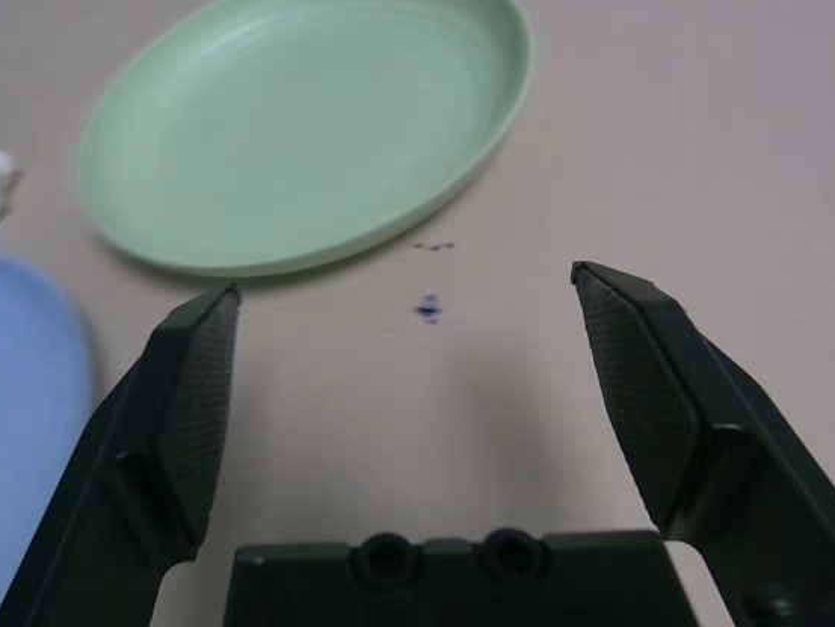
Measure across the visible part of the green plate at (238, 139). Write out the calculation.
Actual size: about 18.7 cm
Opposite edges: (80, 192), (530, 42)
Size in pixels = sqrt((530 - 80)^2 + (192 - 42)^2) = 474 px
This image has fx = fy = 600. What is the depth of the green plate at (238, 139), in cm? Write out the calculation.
Distance from the camera = focal length * actual size / size in pixels = 600 * 18.7 / 474 = 23.7 cm
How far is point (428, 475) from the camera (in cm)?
15.5
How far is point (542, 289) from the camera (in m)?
0.184
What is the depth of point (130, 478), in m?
0.081
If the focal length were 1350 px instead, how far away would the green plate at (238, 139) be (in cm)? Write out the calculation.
Distance from the camera = focal length * actual size / size in pixels = 1350 * 18.7 / 474 = 53.3 cm
